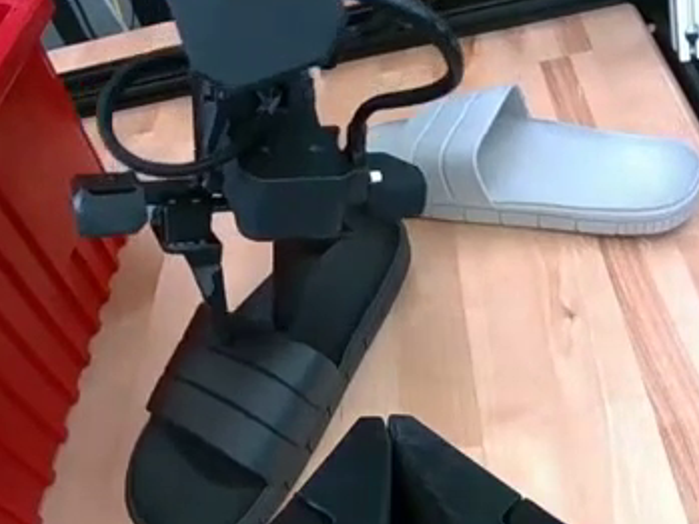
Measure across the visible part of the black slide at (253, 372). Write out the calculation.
Real size ≈ 10.1 cm
Edge pixels: (185, 336), (331, 414)
Size in the image = √((331 − 185)² + (414 − 336)²) = 166 px
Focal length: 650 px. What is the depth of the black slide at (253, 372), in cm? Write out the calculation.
Depth = focal length × real size / size in the image = 650 × 10.1 / 166 = 39.5 cm
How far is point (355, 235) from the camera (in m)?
0.448
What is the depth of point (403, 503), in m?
0.083
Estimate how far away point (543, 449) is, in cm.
36.6
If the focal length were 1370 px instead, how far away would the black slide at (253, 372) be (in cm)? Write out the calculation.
Depth = focal length × real size / size in the image = 1370 × 10.1 / 166 = 83.4 cm
